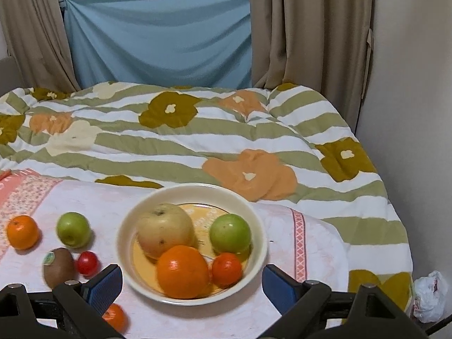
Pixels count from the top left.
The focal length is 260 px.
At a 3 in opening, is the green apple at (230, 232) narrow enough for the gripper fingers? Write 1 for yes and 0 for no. 1
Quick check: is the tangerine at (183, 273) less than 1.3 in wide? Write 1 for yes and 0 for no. 0
